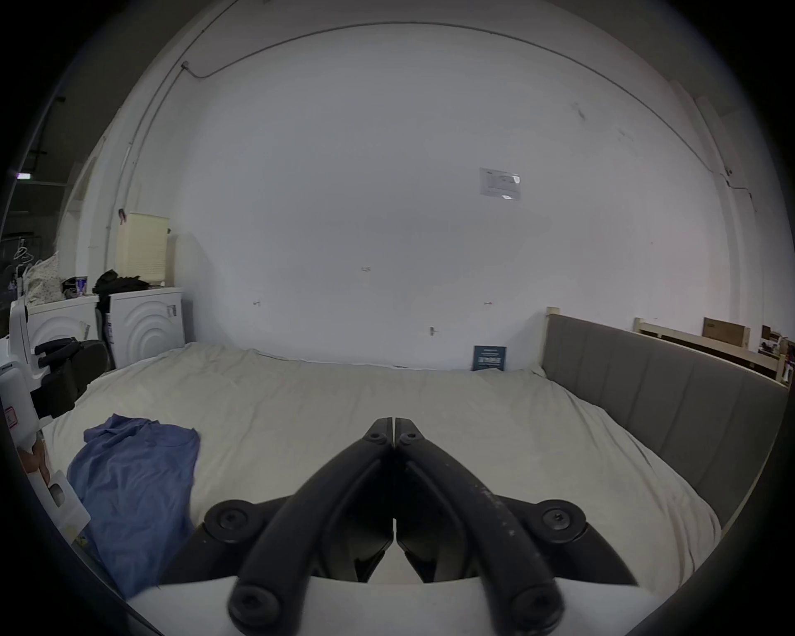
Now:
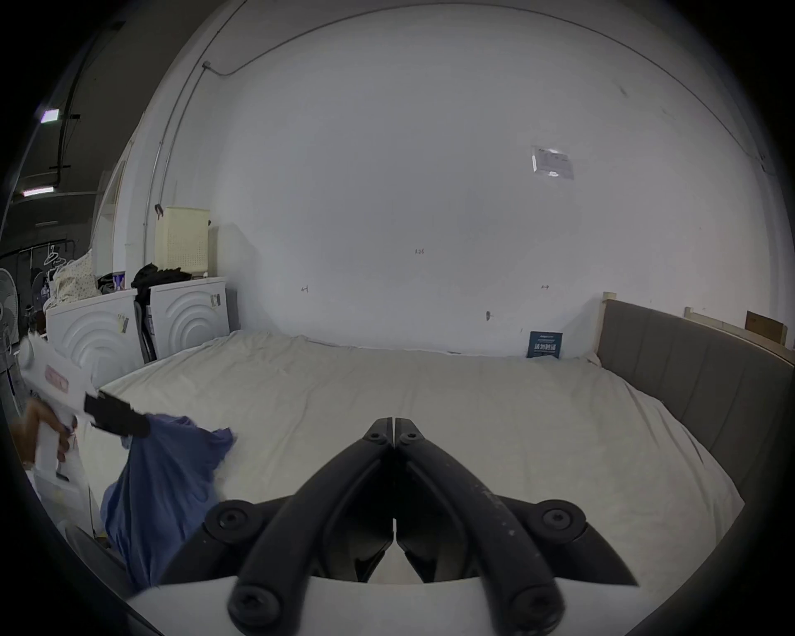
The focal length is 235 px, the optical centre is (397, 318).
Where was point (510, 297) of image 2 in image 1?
[454, 313]
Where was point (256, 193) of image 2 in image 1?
[216, 204]
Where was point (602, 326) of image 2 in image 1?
[545, 339]
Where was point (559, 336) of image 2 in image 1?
[503, 349]
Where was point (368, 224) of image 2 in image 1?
[319, 241]
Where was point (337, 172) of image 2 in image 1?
[293, 189]
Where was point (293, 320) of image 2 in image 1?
[246, 333]
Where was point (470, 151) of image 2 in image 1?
[422, 173]
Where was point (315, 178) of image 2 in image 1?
[272, 193]
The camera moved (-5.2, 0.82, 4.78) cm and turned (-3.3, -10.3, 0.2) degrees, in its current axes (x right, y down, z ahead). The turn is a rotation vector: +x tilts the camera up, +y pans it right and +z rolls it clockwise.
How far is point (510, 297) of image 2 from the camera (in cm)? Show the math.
In image 1: (454, 313)
Lens distortion: too large to triangulate
Estimated depth ~ 102.0 cm
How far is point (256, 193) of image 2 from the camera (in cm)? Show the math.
In image 1: (216, 204)
Lens distortion: too large to triangulate
Estimated depth ~ 123.5 cm
